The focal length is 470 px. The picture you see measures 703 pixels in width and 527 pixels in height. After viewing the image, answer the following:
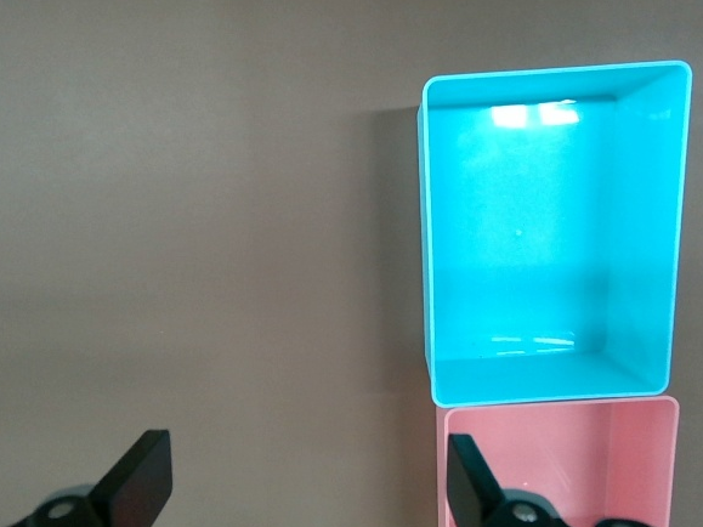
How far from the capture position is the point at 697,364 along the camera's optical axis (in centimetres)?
57.3

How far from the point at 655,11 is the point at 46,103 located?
669 mm

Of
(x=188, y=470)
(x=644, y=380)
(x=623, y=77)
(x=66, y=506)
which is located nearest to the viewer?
(x=66, y=506)

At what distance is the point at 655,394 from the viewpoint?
1.545 feet

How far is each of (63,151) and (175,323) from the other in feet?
0.763

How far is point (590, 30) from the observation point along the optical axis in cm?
50.9

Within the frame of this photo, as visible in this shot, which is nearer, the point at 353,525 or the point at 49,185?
the point at 49,185

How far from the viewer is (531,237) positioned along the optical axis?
21.64 inches

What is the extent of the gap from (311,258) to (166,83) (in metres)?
0.250

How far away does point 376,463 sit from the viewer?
0.591 m

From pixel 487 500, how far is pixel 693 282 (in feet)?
1.901

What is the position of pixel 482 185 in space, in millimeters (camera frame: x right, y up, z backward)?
(149, 89, -539)

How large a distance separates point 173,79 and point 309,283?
0.891 feet

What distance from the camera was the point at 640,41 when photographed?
0.512 m

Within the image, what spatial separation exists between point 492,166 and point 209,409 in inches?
17.59

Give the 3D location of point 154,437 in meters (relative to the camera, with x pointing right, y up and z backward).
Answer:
(-0.059, -0.053, -0.139)

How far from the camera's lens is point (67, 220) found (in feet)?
1.763

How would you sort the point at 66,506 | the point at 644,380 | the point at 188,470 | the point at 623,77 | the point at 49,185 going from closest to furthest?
the point at 66,506 < the point at 623,77 < the point at 644,380 < the point at 49,185 < the point at 188,470

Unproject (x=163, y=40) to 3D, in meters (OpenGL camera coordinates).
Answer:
(-0.204, 0.241, -0.507)

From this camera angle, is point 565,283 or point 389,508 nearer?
point 565,283

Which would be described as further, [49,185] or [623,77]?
[49,185]

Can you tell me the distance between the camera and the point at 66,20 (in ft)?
1.647

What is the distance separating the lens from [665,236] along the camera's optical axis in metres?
0.458
